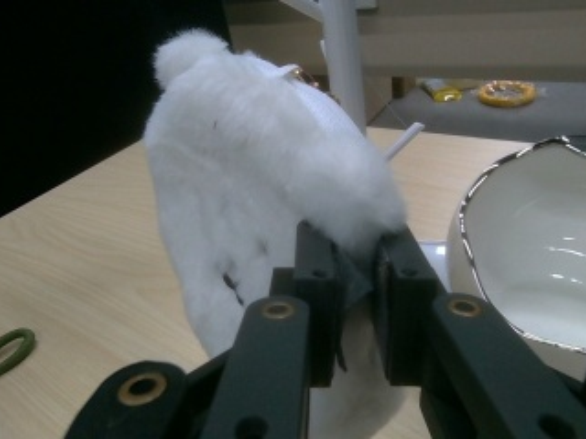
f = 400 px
The distance from the fur near (262, 172) to the point at (217, 229) is 3.9 centimeters.
The fur near (262, 172) is at a depth of 10.4 centimeters.
The camera's distance to the point at (204, 127) comes out to 11.1 centimeters.
Relative to the camera, the point at (561, 26) sits at a depth of 103.6 centimeters.
The camera is separated from the point at (231, 225) by 12.8 centimeters.
